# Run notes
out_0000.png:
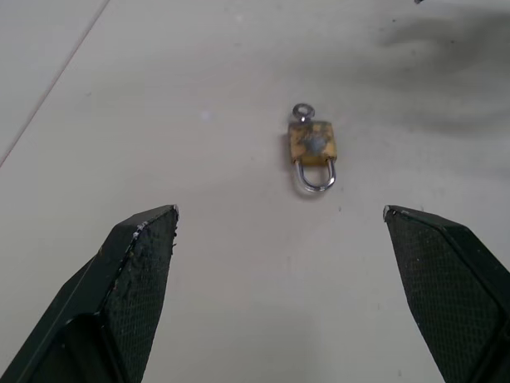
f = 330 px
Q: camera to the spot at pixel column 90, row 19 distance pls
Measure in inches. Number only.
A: 9.1
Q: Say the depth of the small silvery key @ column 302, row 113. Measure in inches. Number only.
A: 7.2
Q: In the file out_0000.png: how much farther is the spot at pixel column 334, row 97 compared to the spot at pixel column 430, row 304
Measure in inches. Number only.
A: 4.3
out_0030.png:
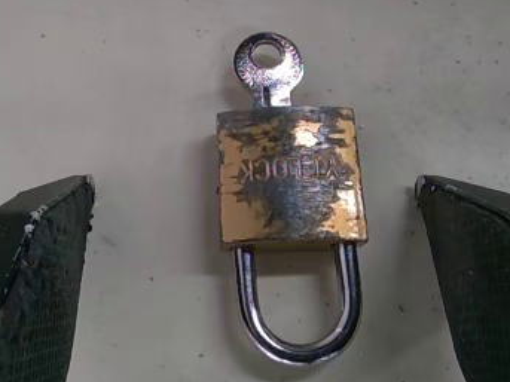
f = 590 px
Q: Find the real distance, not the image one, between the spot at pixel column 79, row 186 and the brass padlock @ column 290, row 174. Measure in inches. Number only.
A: 1.4
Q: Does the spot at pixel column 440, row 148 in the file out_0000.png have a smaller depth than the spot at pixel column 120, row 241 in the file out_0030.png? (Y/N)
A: N
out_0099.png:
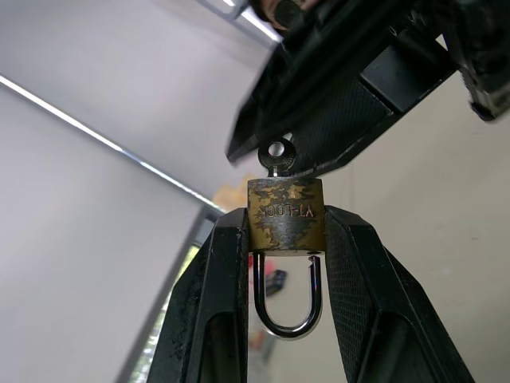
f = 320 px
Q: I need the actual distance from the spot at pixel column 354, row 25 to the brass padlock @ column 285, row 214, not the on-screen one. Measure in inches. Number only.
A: 2.1
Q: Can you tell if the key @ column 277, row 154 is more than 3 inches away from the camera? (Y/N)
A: Y
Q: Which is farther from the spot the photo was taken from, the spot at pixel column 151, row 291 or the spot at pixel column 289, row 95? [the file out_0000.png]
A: spot at pixel column 289, row 95
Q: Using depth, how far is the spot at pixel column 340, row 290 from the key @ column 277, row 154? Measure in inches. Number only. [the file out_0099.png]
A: 2.0
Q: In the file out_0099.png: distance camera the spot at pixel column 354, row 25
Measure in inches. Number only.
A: 3.1
